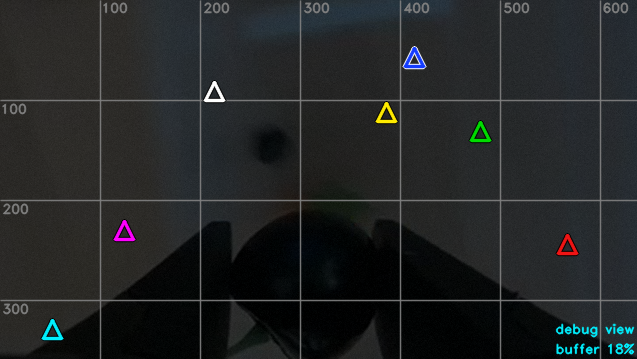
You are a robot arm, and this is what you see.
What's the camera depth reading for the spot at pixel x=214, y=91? 22.5 centimeters
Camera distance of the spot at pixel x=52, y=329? 23.0 centimeters
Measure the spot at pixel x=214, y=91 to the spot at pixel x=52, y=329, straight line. 12.1 centimeters
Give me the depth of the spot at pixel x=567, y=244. 24.2 centimeters
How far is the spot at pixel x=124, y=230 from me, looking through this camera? 22.8 centimeters
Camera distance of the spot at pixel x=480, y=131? 23.4 centimeters
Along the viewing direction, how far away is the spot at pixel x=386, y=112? 23.1 centimeters
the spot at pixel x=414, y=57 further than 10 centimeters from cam yes
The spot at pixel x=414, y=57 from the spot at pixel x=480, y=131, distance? 3.9 centimeters
